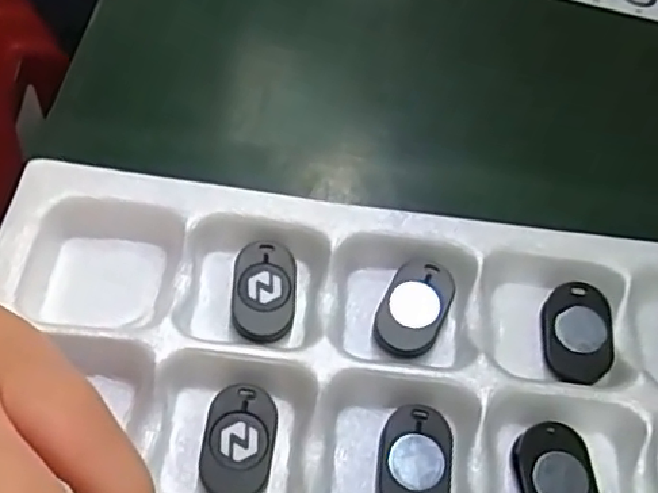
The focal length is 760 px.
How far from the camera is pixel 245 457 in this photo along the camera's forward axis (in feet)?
0.603

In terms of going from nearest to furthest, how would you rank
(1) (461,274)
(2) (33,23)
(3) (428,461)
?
(3) (428,461)
(1) (461,274)
(2) (33,23)

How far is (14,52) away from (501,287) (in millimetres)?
709

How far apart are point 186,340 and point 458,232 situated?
3.37 inches

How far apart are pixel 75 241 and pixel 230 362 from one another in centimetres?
6.5

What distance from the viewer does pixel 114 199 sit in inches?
8.73

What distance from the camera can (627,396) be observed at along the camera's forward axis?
0.198 m

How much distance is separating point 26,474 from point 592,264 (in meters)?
0.164

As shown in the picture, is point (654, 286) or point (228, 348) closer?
point (228, 348)

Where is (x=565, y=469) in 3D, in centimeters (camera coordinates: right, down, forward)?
(5.9, 5.6, 18.9)

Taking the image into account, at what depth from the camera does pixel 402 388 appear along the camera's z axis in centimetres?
20.0

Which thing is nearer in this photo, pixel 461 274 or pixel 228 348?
pixel 228 348

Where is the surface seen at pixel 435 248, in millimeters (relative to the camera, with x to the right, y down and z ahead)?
(31, 1, 224)

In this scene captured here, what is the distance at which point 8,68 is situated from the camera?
790 millimetres

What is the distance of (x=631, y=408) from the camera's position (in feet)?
0.645

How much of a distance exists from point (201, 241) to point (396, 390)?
0.236 ft

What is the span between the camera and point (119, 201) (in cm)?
22.2

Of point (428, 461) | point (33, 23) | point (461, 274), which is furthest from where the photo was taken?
point (33, 23)

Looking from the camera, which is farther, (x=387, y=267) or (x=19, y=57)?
(x=19, y=57)

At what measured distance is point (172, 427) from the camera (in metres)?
0.192

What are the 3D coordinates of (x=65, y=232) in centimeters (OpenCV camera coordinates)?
(-7.8, -0.4, 22.3)

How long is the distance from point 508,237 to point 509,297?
0.059 feet

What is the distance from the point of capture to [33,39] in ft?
2.570
